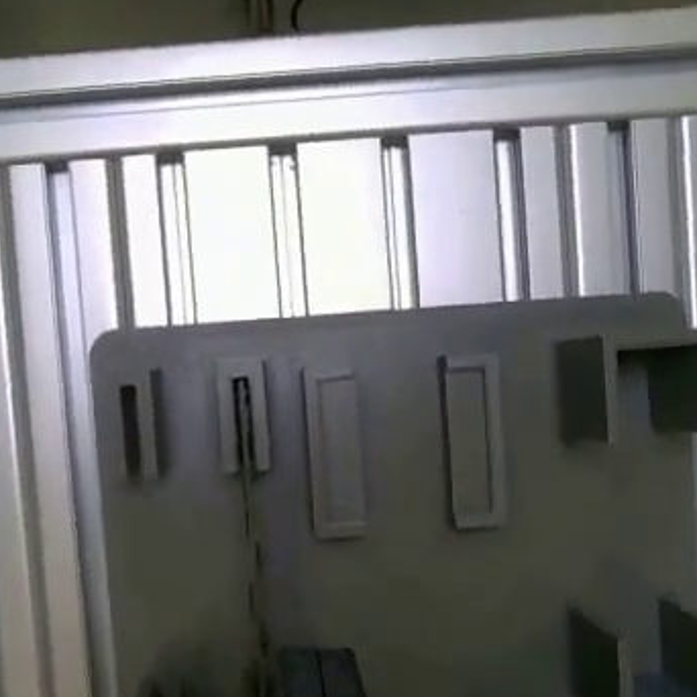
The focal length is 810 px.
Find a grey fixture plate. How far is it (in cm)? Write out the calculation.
Position in the image: (445, 539)
Opposite edges: (108, 563), (695, 539)
Size in pixels = sqrt((695 - 108)^2 + (563 - 539)^2) = 587 px
Real size: about 20.7 cm
Depth = focal length * real size / size in pixels = 810 * 20.7 / 587 = 28.6 cm
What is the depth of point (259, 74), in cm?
28.0
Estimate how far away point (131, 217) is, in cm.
28.4
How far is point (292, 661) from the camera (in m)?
0.140
